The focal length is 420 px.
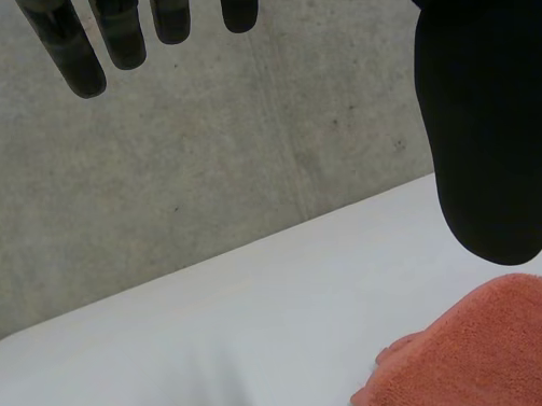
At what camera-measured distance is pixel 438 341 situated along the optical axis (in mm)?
295

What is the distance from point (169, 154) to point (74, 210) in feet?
0.56

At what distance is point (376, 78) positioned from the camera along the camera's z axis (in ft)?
2.47

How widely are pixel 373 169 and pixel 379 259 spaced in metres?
0.29

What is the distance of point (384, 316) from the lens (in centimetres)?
42.1

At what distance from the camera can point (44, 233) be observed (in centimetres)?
64.4

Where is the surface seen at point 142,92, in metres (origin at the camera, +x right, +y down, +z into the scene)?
(-0.200, -0.173, 0.646)

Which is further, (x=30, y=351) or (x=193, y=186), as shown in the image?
(x=193, y=186)

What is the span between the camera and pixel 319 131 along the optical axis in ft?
2.44

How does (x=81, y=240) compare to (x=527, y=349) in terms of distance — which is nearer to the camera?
(x=527, y=349)

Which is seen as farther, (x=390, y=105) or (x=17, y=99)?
(x=390, y=105)

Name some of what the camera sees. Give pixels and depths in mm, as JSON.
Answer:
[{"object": "towel", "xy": [495, 371], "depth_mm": 277}]

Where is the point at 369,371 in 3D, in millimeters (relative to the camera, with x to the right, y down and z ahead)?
(80, 138, 354)

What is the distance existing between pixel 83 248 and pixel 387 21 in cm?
64.3

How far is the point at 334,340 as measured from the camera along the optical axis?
0.41 metres

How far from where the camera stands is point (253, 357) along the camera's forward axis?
41.7cm

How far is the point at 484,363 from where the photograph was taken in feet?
0.92

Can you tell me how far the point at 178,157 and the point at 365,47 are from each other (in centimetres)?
37.7
